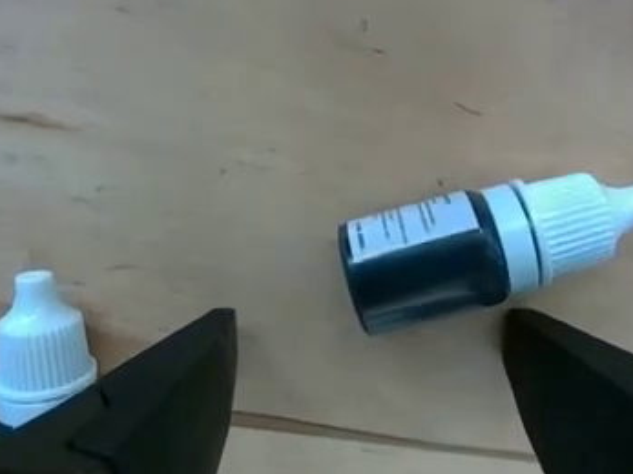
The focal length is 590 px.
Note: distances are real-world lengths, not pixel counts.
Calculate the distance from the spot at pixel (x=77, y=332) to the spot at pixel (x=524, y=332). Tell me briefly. Estimated: 7.6 centimetres.
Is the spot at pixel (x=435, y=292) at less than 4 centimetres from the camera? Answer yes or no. No.
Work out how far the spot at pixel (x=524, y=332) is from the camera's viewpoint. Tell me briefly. Estimated at 9.7 centimetres.
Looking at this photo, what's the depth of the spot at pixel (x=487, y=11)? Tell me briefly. Approximately 8.9 centimetres.
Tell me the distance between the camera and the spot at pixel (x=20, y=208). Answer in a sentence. It's 10.3 centimetres away.
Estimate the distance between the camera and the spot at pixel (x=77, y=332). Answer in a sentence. The camera is 10.3 centimetres from the spot at pixel (x=77, y=332).
